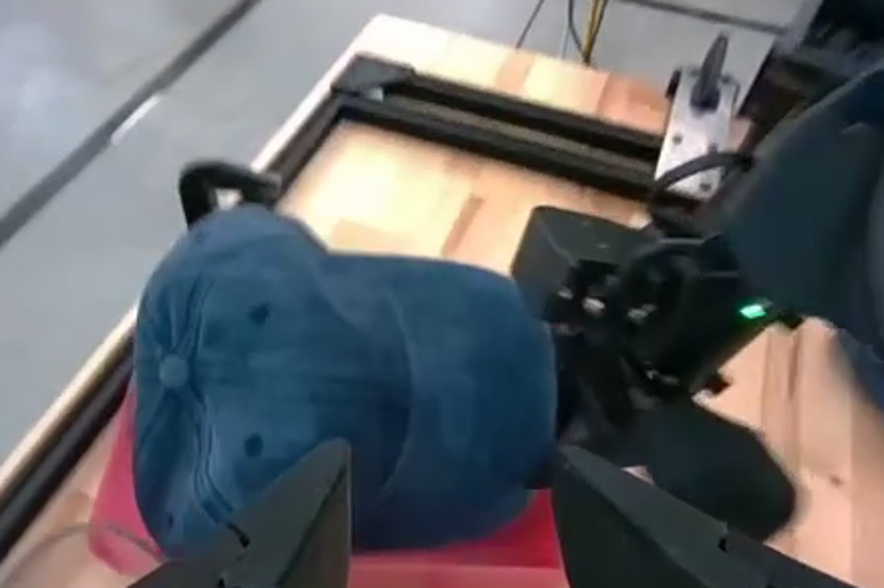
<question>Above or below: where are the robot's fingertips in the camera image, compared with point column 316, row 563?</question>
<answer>In the camera image, the robot's fingertips are above point column 316, row 563.</answer>
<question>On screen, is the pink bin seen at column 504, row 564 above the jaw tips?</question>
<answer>No.</answer>
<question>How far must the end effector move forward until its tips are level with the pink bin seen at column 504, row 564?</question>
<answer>I'd say 199 mm.</answer>
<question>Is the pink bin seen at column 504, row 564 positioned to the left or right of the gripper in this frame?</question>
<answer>right</answer>
